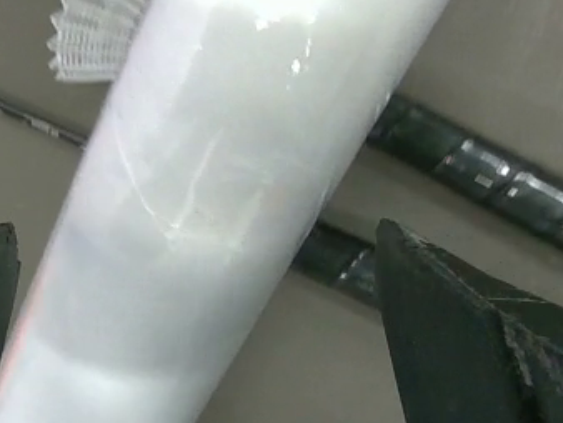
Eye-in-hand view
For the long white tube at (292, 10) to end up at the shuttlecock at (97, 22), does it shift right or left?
Left.
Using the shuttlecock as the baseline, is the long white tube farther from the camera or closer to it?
Closer.
